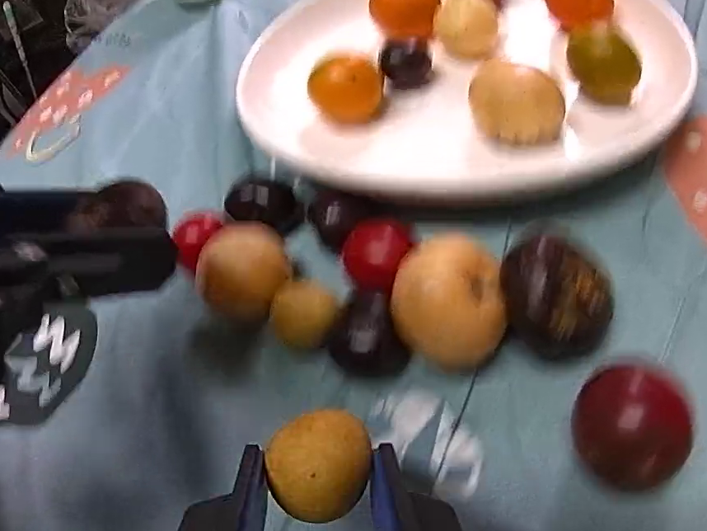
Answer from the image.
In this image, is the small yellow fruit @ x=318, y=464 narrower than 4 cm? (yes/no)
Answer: yes
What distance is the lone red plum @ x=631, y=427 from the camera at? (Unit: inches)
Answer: I'd say 4.7 in.
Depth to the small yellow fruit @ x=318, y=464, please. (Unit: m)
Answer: It's roughly 0.108 m from the lens.
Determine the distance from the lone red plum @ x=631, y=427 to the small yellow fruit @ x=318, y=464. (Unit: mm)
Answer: I'd say 87 mm.
